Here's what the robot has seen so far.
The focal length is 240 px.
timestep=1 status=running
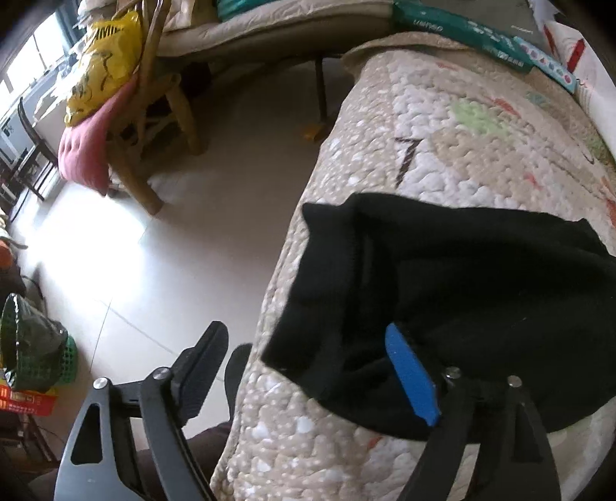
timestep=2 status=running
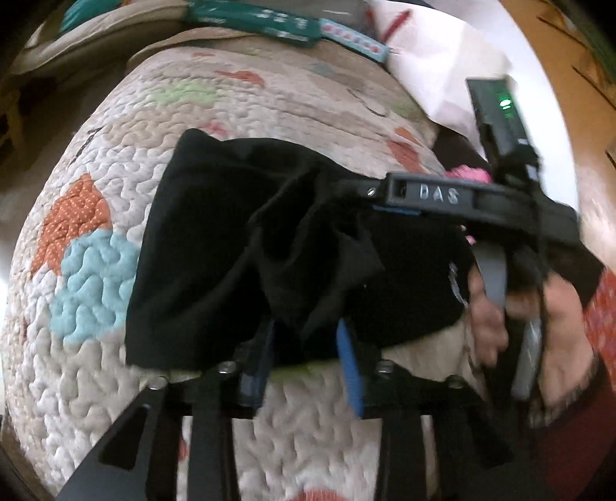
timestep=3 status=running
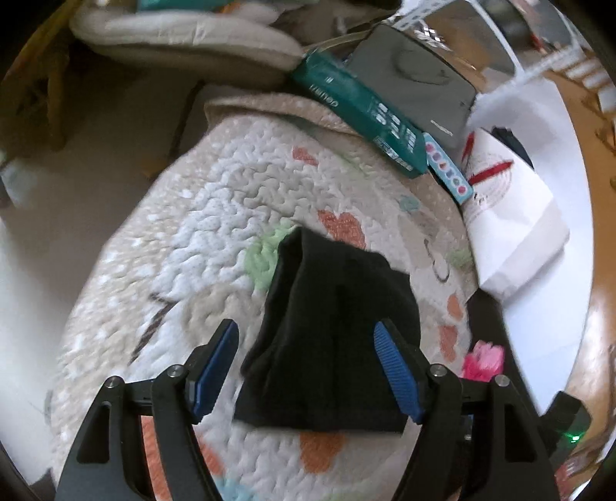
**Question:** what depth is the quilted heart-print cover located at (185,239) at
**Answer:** Roughly 18.9 cm from the viewpoint.

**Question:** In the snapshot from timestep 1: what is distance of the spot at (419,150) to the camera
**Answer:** Around 17.1 cm.

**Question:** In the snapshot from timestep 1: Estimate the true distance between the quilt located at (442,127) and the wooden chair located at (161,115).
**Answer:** roughly 70.0 cm

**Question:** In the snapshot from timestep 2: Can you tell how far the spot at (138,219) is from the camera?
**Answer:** The spot at (138,219) sits about 14.3 cm away.

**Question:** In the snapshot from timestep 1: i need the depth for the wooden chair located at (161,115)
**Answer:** The wooden chair located at (161,115) sits about 49.6 cm away.

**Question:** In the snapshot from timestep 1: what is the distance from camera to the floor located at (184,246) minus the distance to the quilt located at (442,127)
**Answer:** The gap is 35.3 cm.

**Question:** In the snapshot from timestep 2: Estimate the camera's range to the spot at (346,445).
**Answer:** Somewhere near 13.4 cm.

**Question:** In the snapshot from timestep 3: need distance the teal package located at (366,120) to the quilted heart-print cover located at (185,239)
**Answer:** That's roughly 36.3 cm.

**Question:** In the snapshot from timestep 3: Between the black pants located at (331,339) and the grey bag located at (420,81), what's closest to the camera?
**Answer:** the black pants

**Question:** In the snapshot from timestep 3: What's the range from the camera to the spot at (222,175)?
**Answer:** 23.7 cm.

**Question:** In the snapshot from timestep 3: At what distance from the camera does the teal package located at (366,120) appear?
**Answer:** About 36.5 cm.

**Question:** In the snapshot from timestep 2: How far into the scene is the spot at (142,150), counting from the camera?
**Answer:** Close to 16.3 cm.

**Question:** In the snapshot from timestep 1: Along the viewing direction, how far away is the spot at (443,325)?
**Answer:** The spot at (443,325) sits about 10.8 cm away.

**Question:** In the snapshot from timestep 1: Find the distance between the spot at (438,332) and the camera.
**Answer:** 10.7 cm or so.

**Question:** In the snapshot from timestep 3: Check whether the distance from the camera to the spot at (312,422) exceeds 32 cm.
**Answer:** nope

